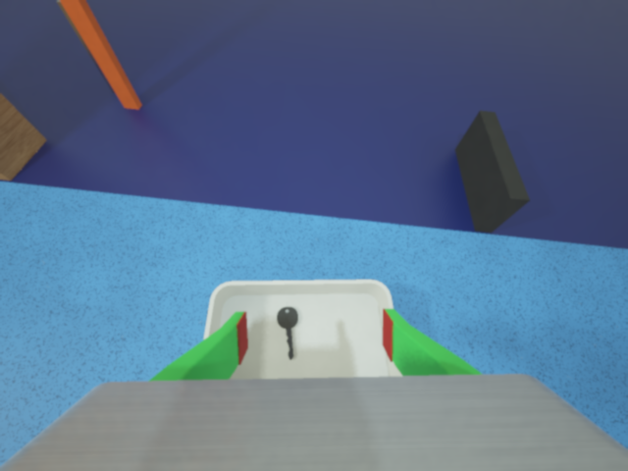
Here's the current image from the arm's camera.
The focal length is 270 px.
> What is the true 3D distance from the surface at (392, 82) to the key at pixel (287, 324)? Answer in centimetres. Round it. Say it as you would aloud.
two hundred thirty-four centimetres
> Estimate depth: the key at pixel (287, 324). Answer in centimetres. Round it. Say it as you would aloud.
twenty-eight centimetres
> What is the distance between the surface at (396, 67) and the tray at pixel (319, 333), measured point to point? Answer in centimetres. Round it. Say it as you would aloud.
two hundred fifty-six centimetres
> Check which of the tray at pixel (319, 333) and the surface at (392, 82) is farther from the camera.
the surface at (392, 82)
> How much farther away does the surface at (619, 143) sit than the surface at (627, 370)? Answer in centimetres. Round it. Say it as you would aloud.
one hundred sixty centimetres
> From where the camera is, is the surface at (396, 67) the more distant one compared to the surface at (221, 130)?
yes
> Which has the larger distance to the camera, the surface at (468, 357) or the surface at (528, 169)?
the surface at (528, 169)
